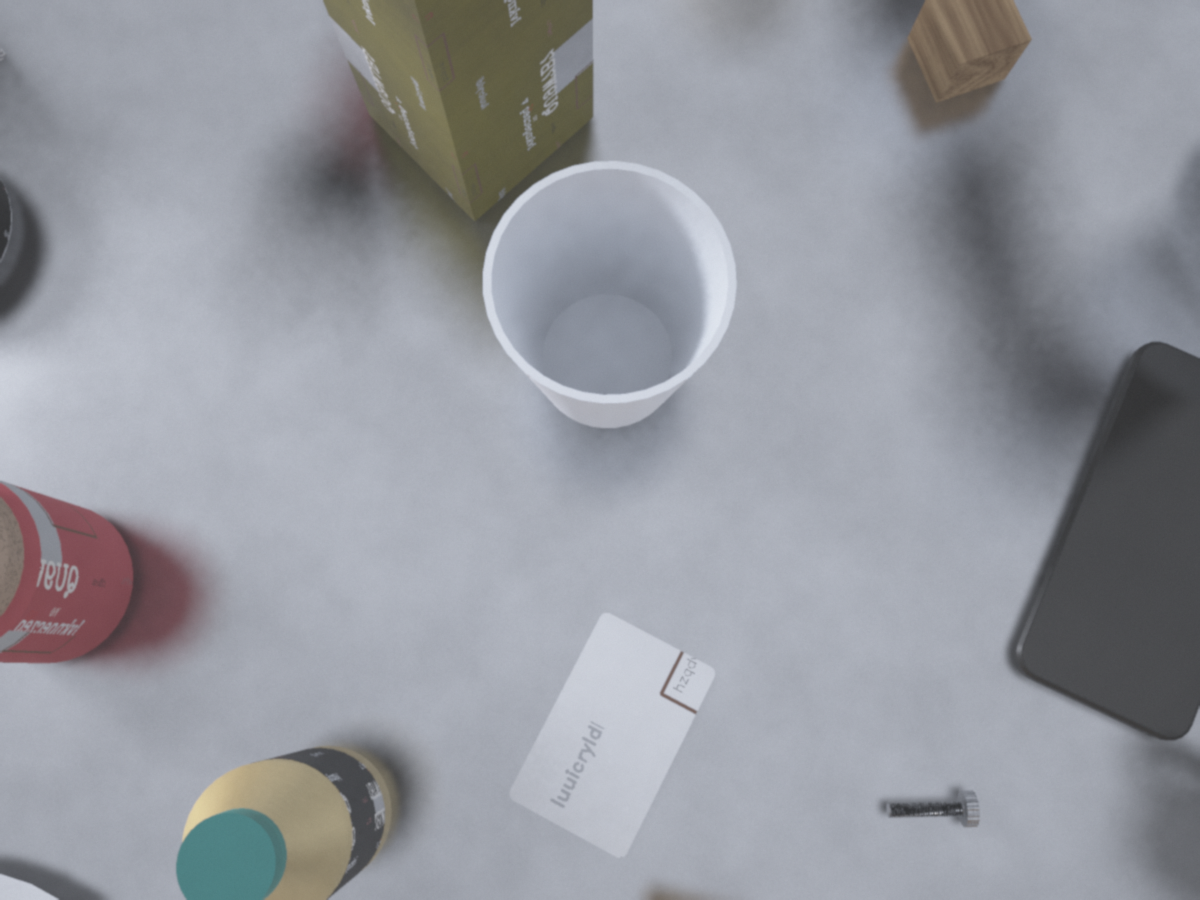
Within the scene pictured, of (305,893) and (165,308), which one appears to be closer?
(305,893)

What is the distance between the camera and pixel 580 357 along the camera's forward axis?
51.2 cm

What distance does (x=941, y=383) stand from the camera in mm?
514

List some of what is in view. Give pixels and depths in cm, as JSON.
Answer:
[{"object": "cup", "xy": [609, 288], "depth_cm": 51.2}, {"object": "bottle", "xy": [285, 828], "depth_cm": 37.1}]

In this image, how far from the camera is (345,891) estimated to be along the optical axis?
0.47m

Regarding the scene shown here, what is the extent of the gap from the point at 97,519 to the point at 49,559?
0.07m

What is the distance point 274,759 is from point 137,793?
11.3cm

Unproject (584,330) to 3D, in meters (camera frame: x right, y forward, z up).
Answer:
(-0.007, 0.514, 0.053)

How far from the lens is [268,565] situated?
0.50 meters

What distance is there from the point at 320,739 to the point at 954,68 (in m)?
0.40

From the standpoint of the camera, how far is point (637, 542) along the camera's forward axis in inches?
19.72

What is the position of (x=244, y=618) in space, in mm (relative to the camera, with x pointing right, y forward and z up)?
(-150, 495, -71)

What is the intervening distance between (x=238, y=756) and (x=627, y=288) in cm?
25.6

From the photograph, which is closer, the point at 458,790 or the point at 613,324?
the point at 458,790

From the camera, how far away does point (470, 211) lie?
0.52 metres

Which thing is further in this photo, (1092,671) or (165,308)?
(165,308)

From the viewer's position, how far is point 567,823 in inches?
18.83

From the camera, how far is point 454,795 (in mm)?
481
